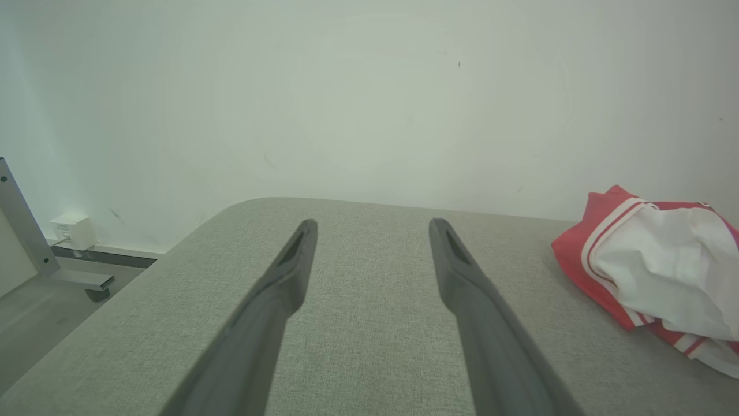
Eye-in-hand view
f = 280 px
1. Estimate the distance that separates the point at column 501, row 252 and the point at column 456, row 256. I need it in inches.
12.5 in.
2. Find the distance between the jersey seen at column 663, row 271 and the camera. I need it in inches.
8.9 in.
3. Camera distance of the point at column 501, row 252, in inches?
14.5 in.
4. Distance of the point at column 456, row 256 from the lens, in inches?
3.5 in.
5. Tell me the distance from the viewpoint to the point at column 560, row 59. I need it in inches.
20.9 in.
6. Tell me how far into the scene the point at column 458, row 364 sits, measured from the camera. I need it in inches.
9.0 in.
